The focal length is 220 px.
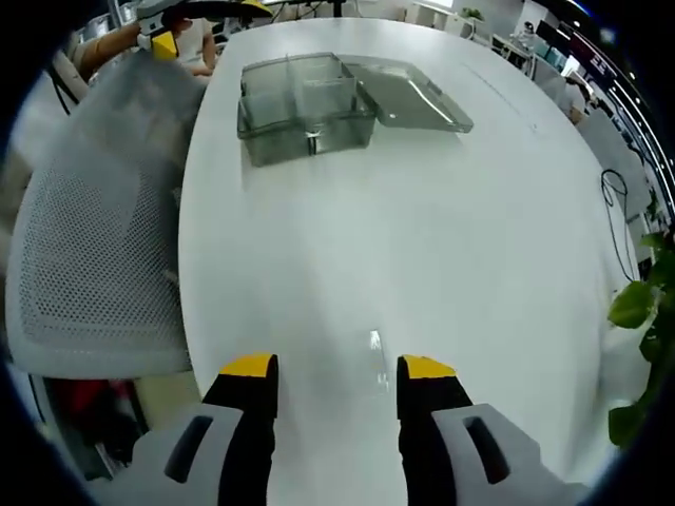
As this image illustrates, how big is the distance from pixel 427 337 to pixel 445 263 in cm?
5.9

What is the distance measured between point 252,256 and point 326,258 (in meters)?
0.06

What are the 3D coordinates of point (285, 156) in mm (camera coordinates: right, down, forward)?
(-47, -90, 180)

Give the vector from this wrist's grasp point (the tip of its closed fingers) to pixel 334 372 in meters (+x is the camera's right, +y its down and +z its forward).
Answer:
(-0.006, 0.014, 0.009)

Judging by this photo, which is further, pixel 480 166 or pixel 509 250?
pixel 480 166

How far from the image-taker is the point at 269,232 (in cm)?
16.4

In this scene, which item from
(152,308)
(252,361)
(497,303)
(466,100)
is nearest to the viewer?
(252,361)

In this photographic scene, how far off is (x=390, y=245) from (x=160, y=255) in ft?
0.64

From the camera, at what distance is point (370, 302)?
15.0cm

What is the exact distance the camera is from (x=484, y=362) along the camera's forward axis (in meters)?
0.14

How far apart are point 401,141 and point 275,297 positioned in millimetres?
189

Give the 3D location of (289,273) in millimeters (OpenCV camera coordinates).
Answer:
(-34, 11, 154)

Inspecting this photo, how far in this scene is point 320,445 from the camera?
4.54 inches

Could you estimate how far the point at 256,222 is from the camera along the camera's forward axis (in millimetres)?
166

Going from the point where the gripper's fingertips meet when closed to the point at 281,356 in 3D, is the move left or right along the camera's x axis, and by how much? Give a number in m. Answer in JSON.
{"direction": "left", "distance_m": 0.042}

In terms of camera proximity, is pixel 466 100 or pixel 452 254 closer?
pixel 452 254

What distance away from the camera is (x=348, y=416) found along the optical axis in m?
0.12

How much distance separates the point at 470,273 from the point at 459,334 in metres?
0.05

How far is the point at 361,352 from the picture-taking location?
0.455 ft

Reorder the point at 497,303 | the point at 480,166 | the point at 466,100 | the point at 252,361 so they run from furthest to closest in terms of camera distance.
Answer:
1. the point at 466,100
2. the point at 480,166
3. the point at 497,303
4. the point at 252,361

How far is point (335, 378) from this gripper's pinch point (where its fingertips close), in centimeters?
2.0

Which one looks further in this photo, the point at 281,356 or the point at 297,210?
the point at 297,210

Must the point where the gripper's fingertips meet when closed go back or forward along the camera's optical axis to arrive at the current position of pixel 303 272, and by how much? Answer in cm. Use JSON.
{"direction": "forward", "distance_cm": 2.9}

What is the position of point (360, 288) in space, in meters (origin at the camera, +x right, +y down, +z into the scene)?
(0.015, 0.021, 0.152)

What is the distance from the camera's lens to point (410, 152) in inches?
7.71

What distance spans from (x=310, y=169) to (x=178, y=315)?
168 millimetres

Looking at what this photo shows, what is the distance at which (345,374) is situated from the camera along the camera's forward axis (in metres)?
0.13
